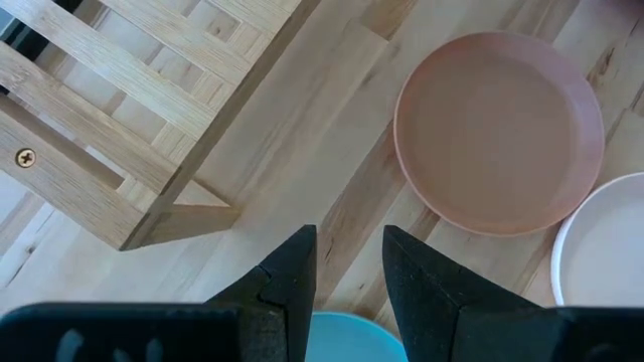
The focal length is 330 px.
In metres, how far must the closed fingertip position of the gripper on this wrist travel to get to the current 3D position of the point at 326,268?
0.197

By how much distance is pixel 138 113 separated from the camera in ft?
1.018

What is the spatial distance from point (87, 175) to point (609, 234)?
1.322ft

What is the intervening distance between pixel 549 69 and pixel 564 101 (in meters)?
0.033

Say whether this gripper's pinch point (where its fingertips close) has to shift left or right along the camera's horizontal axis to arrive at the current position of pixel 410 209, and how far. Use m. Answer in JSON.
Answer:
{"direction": "right", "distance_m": 0.069}

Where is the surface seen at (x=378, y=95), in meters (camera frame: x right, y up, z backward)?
(0.052, 0.085, -0.313)

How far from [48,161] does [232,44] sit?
0.300 ft

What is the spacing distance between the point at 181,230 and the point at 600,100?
38.8cm

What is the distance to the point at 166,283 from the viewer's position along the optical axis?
0.296m

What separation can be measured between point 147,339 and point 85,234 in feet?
1.098

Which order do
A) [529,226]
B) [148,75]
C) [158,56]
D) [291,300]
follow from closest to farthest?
[291,300]
[148,75]
[529,226]
[158,56]

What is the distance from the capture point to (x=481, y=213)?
0.990 feet

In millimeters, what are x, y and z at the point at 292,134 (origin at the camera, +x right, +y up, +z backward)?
(-30, 47, -309)

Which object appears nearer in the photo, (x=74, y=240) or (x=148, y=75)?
(x=148, y=75)

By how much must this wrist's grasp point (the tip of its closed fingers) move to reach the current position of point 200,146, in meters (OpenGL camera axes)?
(-0.064, 0.035, -0.032)

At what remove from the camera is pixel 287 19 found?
142 mm

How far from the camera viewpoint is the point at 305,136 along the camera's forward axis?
0.309m

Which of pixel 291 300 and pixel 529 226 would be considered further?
pixel 529 226

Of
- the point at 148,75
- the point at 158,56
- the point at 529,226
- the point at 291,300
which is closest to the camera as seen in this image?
the point at 291,300

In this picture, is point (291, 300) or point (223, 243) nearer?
point (291, 300)

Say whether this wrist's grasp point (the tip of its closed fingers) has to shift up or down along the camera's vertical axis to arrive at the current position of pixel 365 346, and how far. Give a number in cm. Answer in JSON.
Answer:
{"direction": "down", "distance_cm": 12.5}

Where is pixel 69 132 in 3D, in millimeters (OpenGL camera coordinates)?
(-108, 22, -137)

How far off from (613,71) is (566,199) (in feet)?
0.459

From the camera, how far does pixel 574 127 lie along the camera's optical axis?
311mm

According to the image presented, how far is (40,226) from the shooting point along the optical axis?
0.985ft

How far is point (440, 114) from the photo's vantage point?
0.311 meters

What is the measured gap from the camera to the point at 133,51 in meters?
0.316
